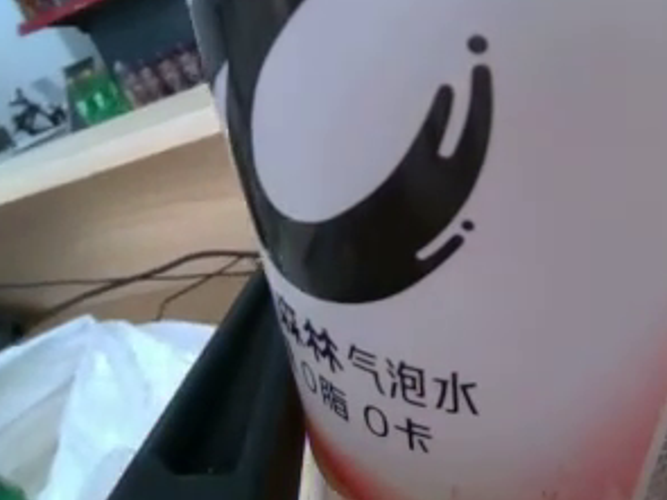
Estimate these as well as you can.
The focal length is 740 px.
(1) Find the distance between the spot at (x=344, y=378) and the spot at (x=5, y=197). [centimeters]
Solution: About 64.2 cm
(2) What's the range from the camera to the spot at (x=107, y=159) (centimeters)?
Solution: About 58.4 cm
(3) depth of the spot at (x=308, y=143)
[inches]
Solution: About 2.5 in
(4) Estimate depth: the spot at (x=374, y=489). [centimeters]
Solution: About 8.5 cm
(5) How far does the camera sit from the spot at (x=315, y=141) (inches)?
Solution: About 2.5 in
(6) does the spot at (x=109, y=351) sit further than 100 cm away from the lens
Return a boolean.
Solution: False
